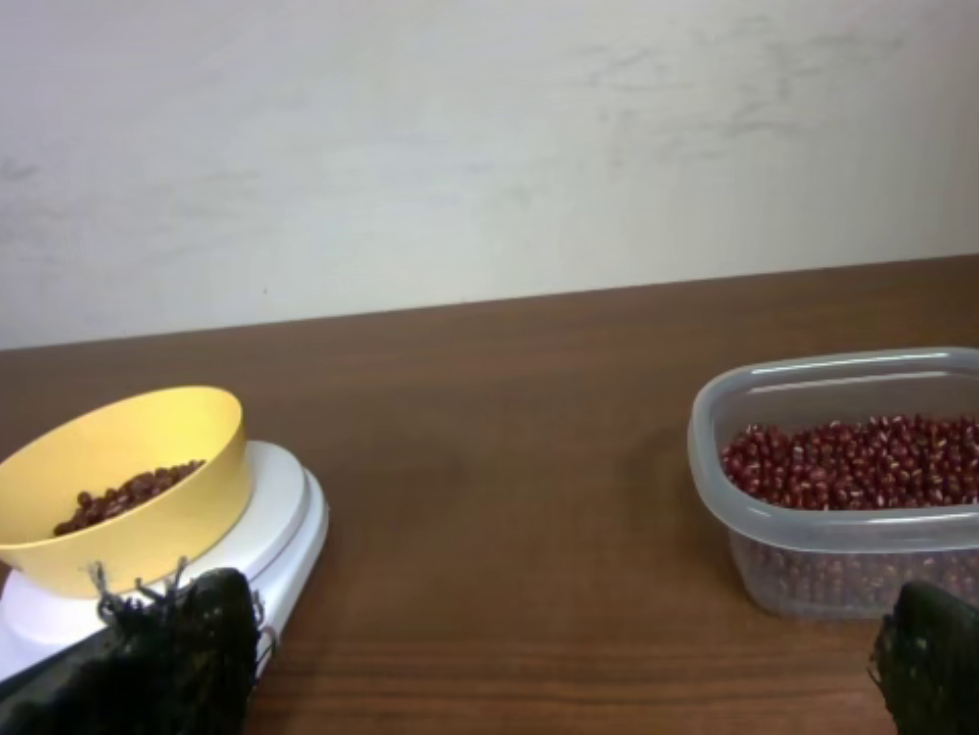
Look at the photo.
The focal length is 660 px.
forward distance from the gripper tips along the gripper's pointing direction to the bowl at (x=168, y=427)	25 cm
Euclidean distance to the scale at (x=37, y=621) from fingertips	33 cm
left/right shift for the bowl at (x=168, y=427)	left 23 cm
